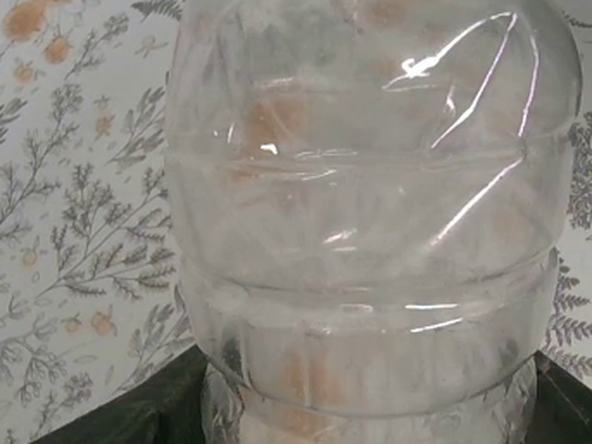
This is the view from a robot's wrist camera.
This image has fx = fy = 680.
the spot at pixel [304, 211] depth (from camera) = 3.8 inches.
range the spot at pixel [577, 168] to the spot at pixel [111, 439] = 13.6 inches.
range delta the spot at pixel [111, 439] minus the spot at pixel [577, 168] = -11.2 inches.
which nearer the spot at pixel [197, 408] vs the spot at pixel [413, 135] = The spot at pixel [413, 135].
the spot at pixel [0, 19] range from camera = 19.8 inches.
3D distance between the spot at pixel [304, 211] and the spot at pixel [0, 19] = 18.8 inches.
